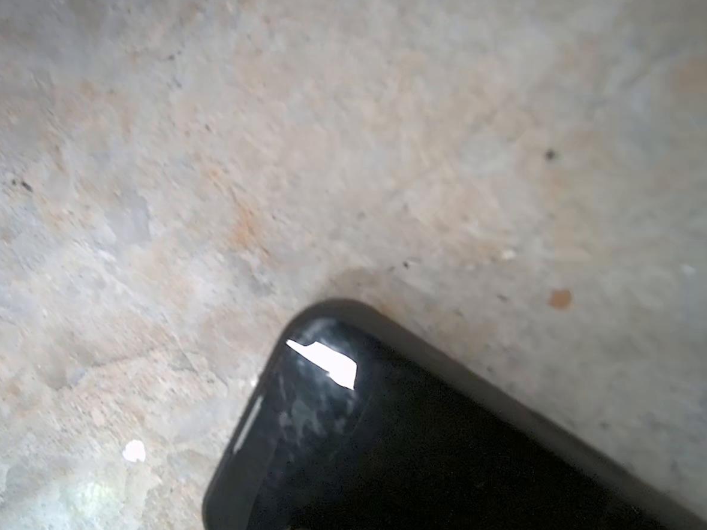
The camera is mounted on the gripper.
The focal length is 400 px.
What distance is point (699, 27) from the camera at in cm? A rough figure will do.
8
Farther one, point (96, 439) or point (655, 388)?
point (96, 439)
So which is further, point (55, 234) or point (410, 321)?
point (55, 234)
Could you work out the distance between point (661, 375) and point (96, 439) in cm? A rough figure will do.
14
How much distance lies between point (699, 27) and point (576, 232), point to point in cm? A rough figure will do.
3
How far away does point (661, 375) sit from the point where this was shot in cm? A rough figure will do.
8
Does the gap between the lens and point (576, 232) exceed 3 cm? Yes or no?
Yes.
